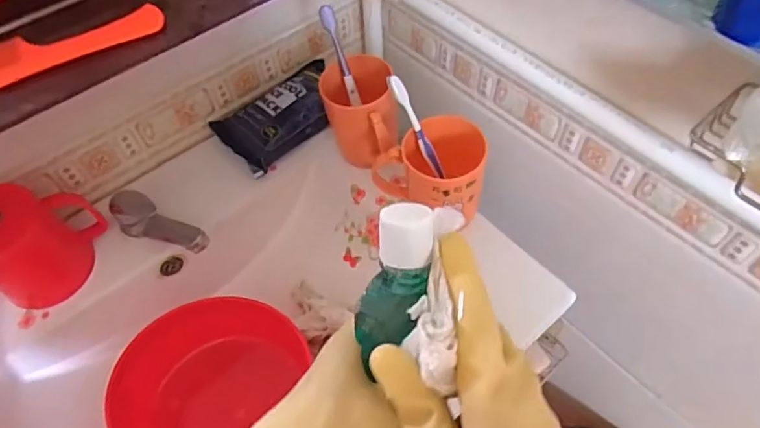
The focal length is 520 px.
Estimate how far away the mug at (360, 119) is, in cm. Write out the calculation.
Edges: (360, 54), (360, 168)
Physical span: about 12.9 cm
Span in pixels = 168 - 54 = 114 px
Distance from the camera = focal length * physical span / span in pixels = 520 * 12.9 / 114 = 58.8 cm
